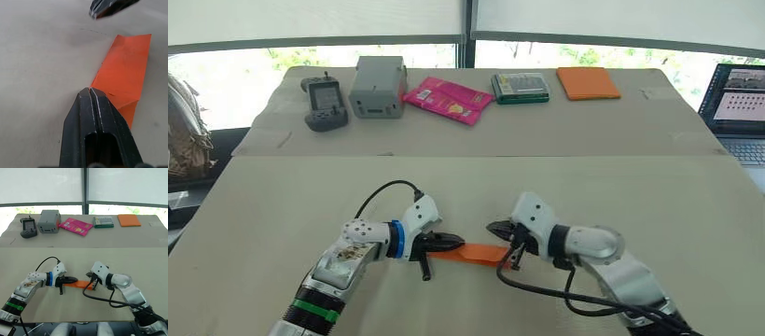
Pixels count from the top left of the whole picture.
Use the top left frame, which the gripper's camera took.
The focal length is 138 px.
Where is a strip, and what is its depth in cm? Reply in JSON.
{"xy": [124, 69], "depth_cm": 11.7}
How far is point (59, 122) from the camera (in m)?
0.090
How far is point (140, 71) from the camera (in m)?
0.115
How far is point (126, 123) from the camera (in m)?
0.064
